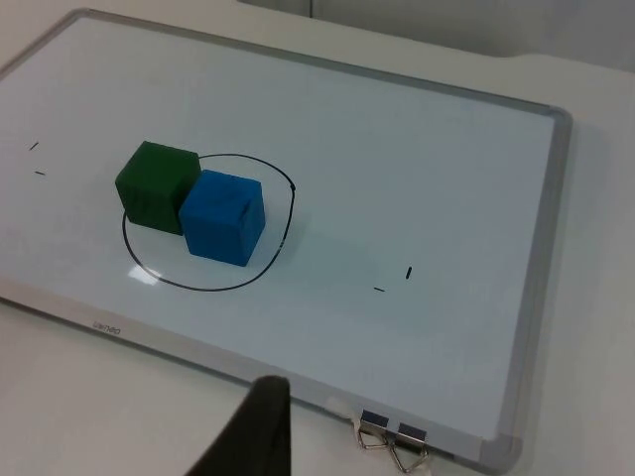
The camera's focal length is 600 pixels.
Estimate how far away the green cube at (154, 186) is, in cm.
49.9
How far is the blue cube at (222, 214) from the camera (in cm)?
47.9
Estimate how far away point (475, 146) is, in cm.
58.4
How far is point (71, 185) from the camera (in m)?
0.54
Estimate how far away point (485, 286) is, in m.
0.47
